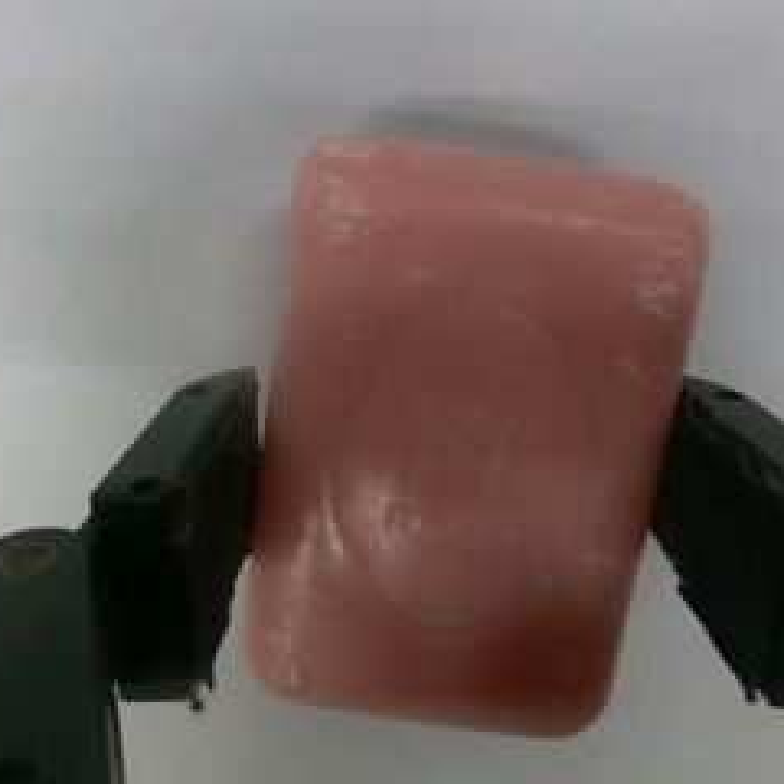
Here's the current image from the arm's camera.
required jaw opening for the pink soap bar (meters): 0.045
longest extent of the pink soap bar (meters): 0.065
